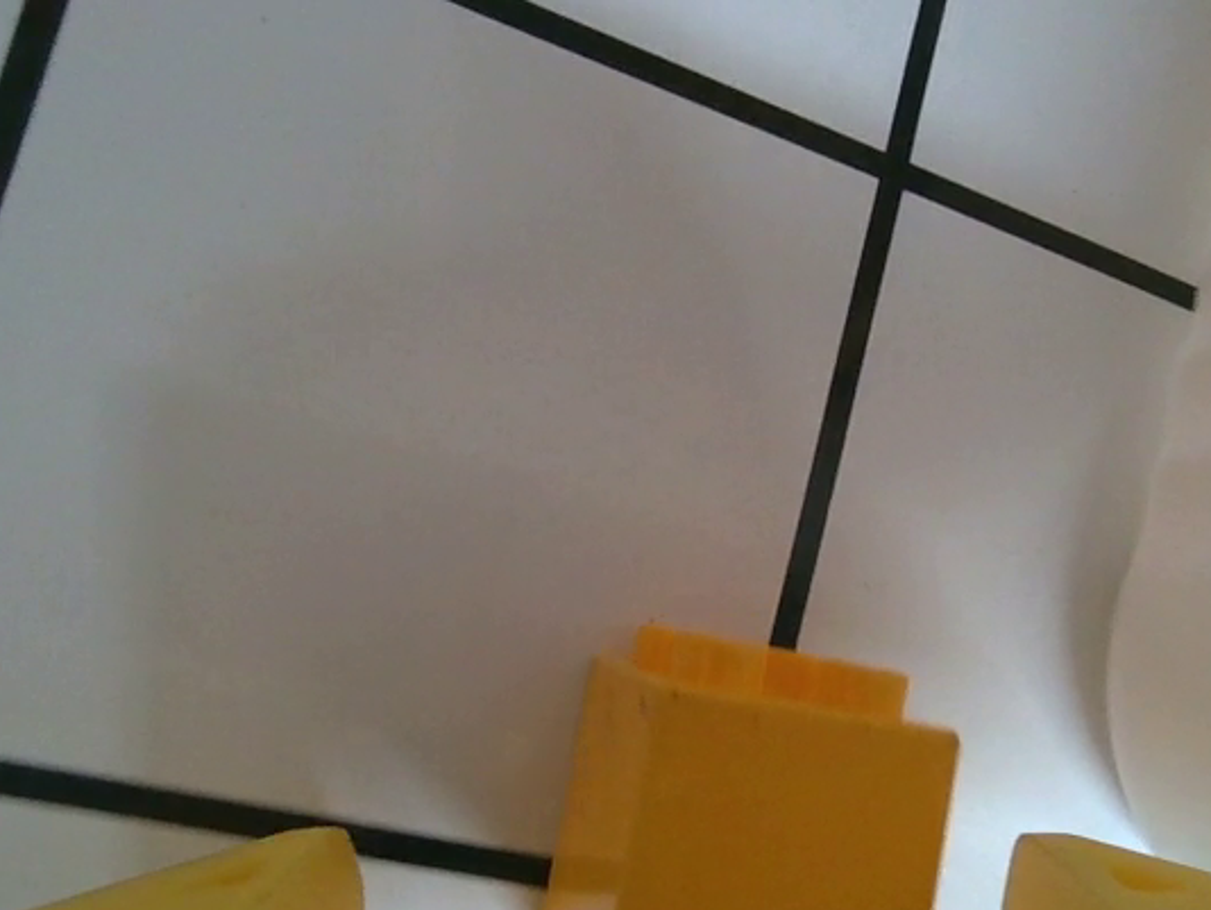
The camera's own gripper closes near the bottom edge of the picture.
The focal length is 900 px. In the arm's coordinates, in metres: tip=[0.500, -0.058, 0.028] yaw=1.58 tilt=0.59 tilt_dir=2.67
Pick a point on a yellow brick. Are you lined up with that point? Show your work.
Yellow brick: pixel (742, 886)
Where the gripper would land: (682, 876)
Error right in the picture ≈ 0.002 m
Error up in the picture ≈ 0.003 m
Picture right, in the arm's axes = (cos(yaw), sin(yaw)) = (cos(1.58), sin(1.58)) = (-0.009, 1.000)
Picture up, in the arm's axes = (-sin(yaw), cos(yaw)) = (-1.000, -0.009)
Move = error right × picture right + error up × picture up = 0.002 × (-0.009, 1.000) + 0.003 × (-1.000, -0.009) = (-0.003, 0.002) m
Target = tip + move = (0.500, -0.058) + (-0.003, 0.002) = (0.497, -0.056) m
Distance to move = √((-0.003)² + 0.002²) = 0.004 m
Lined up (within 0.02 m)? 0.004 < 0.02, so yes
